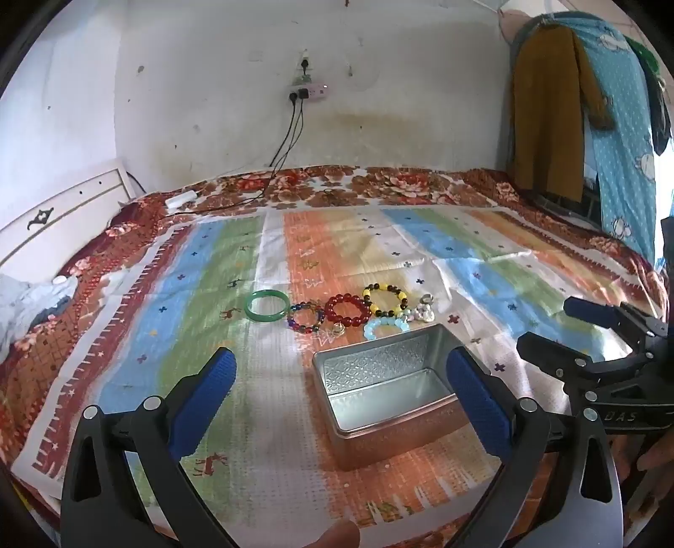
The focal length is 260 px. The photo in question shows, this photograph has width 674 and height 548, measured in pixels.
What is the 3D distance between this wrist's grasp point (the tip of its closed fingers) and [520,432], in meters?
0.095

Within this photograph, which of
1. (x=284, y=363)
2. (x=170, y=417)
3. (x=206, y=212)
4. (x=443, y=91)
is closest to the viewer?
(x=170, y=417)

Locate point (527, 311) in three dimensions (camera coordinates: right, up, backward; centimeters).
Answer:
(34.0, -6.0, -38.2)

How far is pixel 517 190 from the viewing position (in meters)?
1.057

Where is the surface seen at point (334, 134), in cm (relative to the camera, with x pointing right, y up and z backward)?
(-3.1, 66.6, -106.9)

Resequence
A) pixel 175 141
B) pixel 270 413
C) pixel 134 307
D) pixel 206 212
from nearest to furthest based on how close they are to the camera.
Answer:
pixel 270 413, pixel 134 307, pixel 206 212, pixel 175 141

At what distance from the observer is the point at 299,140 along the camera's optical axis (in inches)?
41.51

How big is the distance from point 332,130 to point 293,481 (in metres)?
1.233

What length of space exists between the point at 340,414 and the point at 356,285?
0.836 ft

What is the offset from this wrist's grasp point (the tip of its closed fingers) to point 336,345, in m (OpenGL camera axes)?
(-0.006, -0.054, -0.208)

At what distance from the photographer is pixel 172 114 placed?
842 mm

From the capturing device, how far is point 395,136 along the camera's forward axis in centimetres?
111.8

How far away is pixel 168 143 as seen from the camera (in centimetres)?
90.9

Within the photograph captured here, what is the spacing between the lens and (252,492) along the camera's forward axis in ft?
0.506

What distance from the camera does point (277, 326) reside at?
363mm

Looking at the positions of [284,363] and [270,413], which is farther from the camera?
[284,363]

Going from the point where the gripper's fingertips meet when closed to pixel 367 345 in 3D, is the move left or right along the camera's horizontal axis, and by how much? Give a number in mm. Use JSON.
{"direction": "right", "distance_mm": 26}

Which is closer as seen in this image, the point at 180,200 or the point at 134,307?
the point at 134,307

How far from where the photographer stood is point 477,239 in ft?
2.204

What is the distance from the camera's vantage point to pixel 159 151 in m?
0.914

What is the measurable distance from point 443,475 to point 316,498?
11.2 centimetres

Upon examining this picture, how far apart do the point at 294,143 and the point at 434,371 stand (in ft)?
3.649

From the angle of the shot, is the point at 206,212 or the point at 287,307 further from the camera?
the point at 206,212

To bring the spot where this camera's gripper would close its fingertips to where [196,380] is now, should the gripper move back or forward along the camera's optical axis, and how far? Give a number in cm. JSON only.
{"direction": "back", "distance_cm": 5.3}

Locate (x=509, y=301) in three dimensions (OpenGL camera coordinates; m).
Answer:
(0.317, -0.043, -0.415)

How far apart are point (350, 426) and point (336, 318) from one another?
0.587 ft

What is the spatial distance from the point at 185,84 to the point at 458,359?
4.578ft
